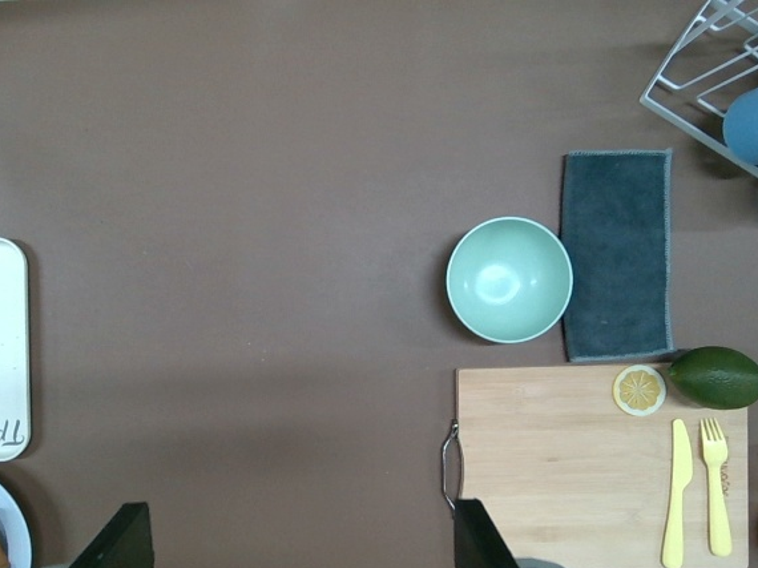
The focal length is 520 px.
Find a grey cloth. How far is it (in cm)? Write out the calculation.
Location: (615, 225)
Edge pixels: (615, 150), (617, 357)
Apparent size = √((617 - 615)² + (357 - 150)²) = 207 px
True size ≈ 23.8 cm
Distance from the camera = focal length · true size / apparent size = 520 · 23.8 / 207 = 59.8 cm
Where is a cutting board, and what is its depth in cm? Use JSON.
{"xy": [567, 471], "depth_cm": 58.8}
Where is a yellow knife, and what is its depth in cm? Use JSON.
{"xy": [682, 452], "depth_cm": 58.2}
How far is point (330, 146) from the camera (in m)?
0.60
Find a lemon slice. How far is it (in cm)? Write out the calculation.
Location: (637, 386)
Edge pixels: (613, 390), (665, 390)
Apparent size = 665 - 613 = 52 px
True size ≈ 5.9 cm
Distance from the camera = focal length · true size / apparent size = 520 · 5.9 / 52 = 59.0 cm
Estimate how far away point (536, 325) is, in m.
0.56
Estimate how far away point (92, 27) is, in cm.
60.0
